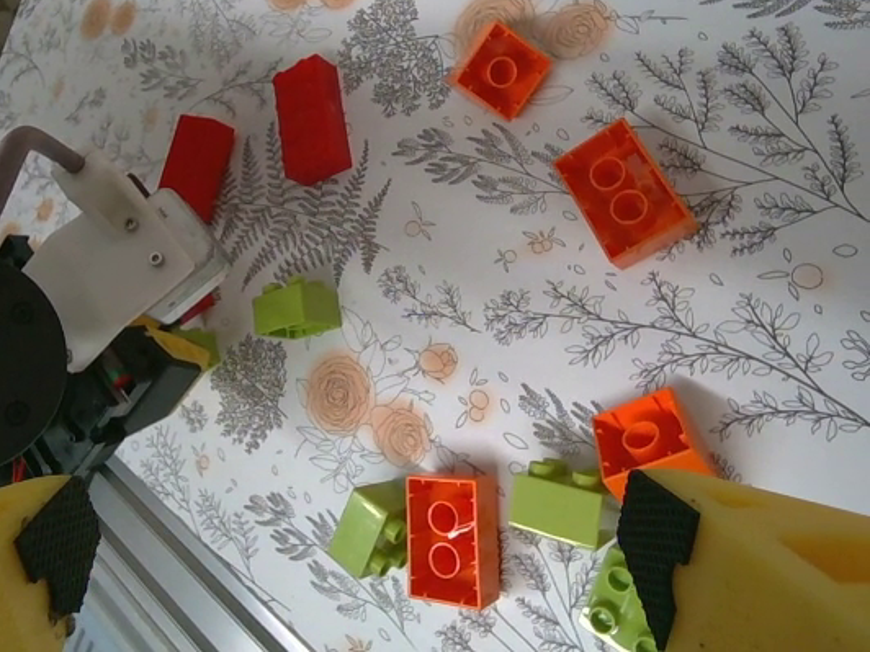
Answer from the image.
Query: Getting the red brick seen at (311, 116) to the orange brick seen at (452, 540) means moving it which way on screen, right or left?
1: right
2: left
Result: 1: right
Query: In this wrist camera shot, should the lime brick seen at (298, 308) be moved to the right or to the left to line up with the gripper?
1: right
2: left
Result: 1: right
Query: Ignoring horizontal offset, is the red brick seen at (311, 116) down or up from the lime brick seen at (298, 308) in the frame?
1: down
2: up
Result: 2: up
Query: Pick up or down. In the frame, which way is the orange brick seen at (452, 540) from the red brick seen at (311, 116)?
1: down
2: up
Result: 1: down
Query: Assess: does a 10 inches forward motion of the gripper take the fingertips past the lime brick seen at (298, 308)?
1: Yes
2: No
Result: 1: Yes
